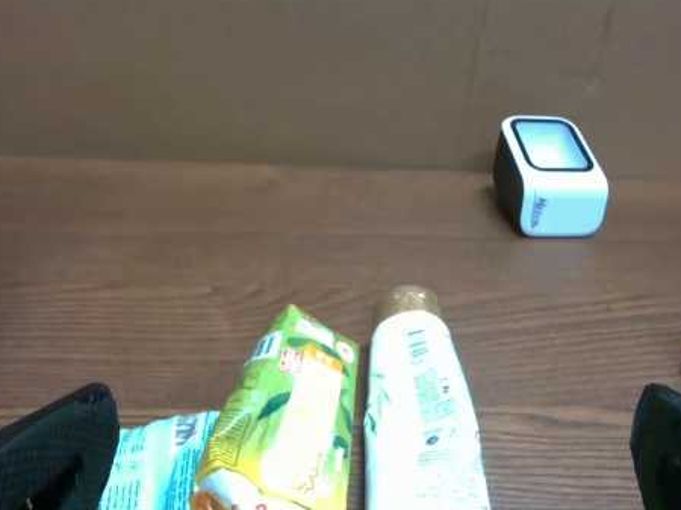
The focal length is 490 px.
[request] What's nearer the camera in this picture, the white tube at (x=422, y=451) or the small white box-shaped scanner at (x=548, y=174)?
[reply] white tube
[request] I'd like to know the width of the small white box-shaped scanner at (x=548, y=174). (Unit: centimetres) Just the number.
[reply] 11.0
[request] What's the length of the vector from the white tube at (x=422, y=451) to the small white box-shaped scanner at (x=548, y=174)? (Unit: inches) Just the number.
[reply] 13.0
